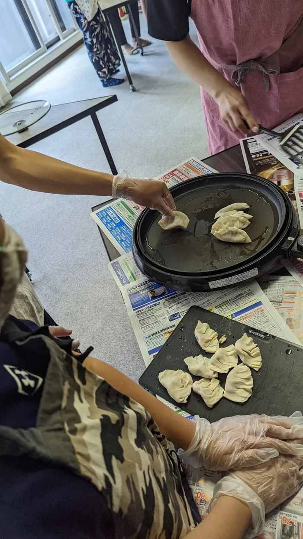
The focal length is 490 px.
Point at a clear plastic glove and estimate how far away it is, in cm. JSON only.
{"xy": [144, 193], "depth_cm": 118.8}
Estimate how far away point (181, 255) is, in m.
1.149
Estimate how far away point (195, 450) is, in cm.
90.0
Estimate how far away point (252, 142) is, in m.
1.352
